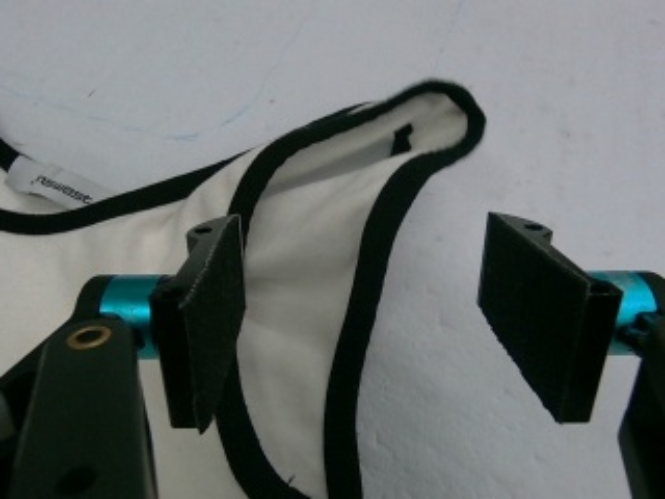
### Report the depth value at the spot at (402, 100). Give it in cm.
Approximately 20.0 centimeters.

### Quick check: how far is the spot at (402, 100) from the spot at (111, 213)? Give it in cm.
13.1 centimeters or so.

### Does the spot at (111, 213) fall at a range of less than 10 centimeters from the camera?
Nope

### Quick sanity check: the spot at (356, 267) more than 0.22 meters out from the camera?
Nope

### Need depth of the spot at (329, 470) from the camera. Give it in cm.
12.9 centimeters or so.

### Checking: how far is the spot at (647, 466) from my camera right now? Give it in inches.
Around 2.6 inches.

